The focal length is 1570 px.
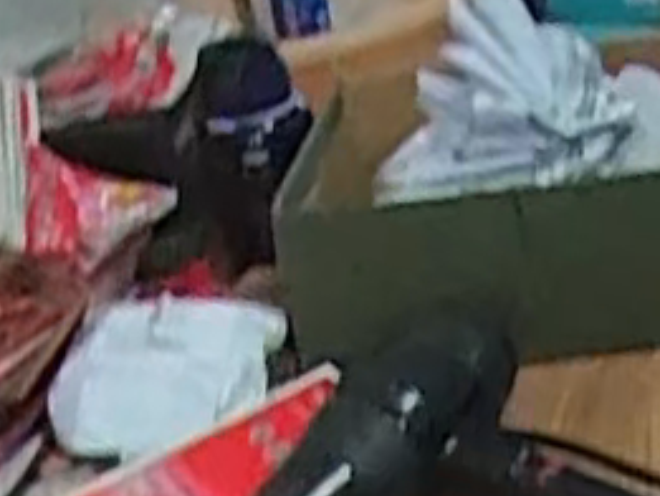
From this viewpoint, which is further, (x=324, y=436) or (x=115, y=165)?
(x=115, y=165)

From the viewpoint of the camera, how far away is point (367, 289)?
1.06 meters

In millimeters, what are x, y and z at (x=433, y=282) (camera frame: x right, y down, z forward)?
(69, 23, 1044)

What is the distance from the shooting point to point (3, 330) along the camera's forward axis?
3.462 feet

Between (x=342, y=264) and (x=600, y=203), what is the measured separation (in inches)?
7.08

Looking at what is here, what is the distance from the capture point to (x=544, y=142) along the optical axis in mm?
958

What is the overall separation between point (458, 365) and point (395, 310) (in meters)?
0.16

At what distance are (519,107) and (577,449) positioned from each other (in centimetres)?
21.4

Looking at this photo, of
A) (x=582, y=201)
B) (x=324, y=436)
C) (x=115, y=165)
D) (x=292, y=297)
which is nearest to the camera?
(x=324, y=436)

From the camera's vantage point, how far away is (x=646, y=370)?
38.61 inches

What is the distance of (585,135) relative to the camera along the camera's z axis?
3.160 feet

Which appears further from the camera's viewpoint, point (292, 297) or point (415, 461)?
point (292, 297)

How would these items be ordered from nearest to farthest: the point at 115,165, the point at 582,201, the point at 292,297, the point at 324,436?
the point at 324,436, the point at 582,201, the point at 292,297, the point at 115,165

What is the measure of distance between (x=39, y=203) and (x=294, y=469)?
33.0cm

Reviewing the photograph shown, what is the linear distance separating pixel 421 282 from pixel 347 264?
50 millimetres

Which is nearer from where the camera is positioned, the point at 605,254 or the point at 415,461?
the point at 415,461

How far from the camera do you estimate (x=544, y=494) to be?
85.8cm

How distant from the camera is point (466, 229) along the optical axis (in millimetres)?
1009

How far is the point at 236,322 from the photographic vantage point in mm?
1046

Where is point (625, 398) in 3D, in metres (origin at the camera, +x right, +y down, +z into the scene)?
(0.181, 0.092, 0.953)

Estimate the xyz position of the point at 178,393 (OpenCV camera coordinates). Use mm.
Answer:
(-91, 89, 984)

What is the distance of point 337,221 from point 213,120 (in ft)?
0.65

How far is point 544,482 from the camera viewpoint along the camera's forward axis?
86.3 centimetres
